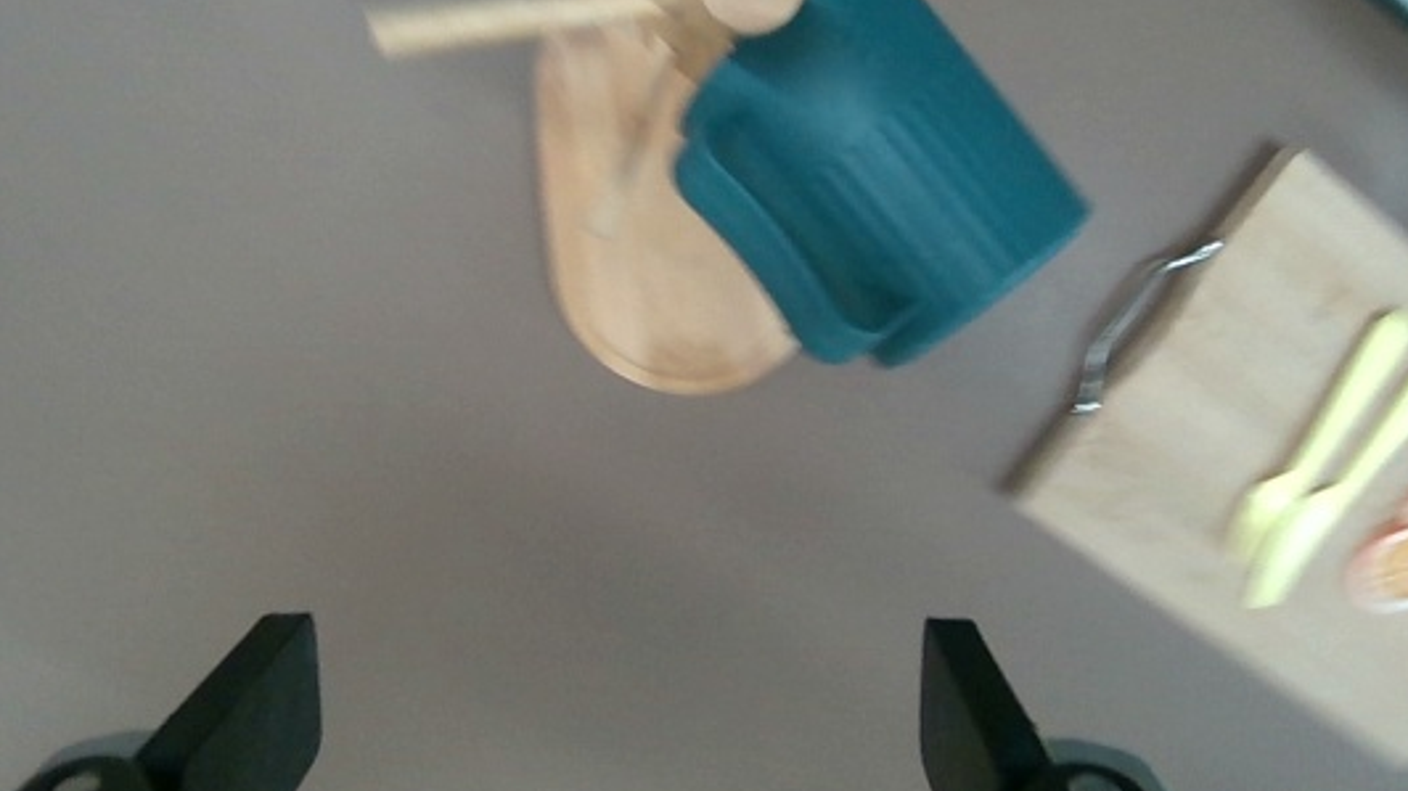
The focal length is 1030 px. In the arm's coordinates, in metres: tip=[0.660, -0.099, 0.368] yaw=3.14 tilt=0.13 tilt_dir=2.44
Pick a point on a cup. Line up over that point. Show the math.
Cup: pixel (887, 175)
Where the gripper would land: (593, 297)
Offset right in the image ≈ 0.067 m
Offset up in the image ≈ 0.074 m
Image right, in the arm's axes = (cos(yaw), sin(yaw)) = (cos(3.14), sin(3.14)) = (-1.000, 0.002)
Image up, in the arm's axes = (-sin(yaw), cos(yaw)) = (-0.002, -1.000)
Move = offset right * image right + offset up * image up = 0.067 * (-1.000, 0.002) + 0.074 * (-0.002, -1.000) = (-0.067, -0.074) m
Target = tip + move = (0.660, -0.099) + (-0.067, -0.074) = (0.593, -0.173) m
Distance to move = sqrt((-0.067)^2 + (-0.074)^2) = 0.100 m
Already lined up (within 0.02 m)? 0.100 >= 0.02, so no
